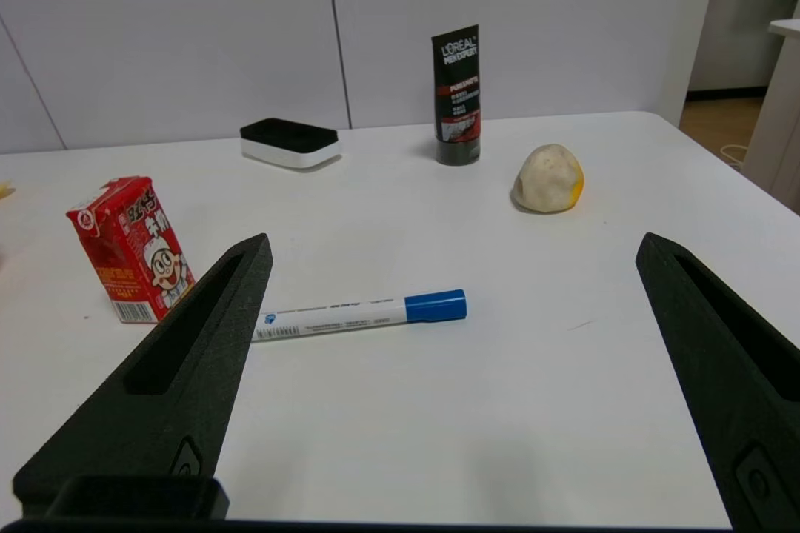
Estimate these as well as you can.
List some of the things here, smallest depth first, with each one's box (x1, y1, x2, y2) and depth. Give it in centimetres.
- red drink carton: [67, 176, 194, 323]; 29.7 cm
- blue whiteboard marker: [253, 289, 467, 342]; 32.6 cm
- black and white eraser: [240, 118, 341, 169]; 55.7 cm

